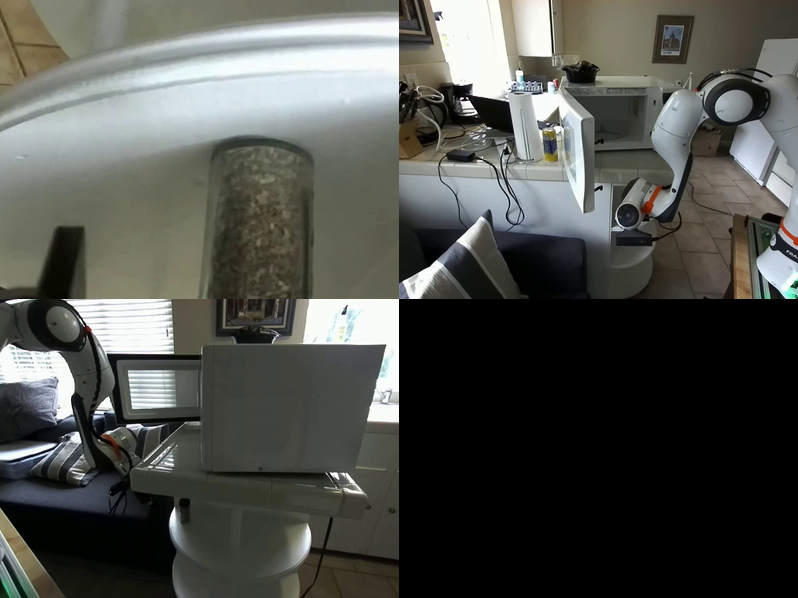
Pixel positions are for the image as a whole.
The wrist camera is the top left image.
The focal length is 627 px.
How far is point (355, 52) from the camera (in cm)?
20.4
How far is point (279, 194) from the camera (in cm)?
24.4
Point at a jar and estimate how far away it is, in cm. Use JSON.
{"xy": [260, 230], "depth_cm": 23.7}
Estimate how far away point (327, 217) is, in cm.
31.7
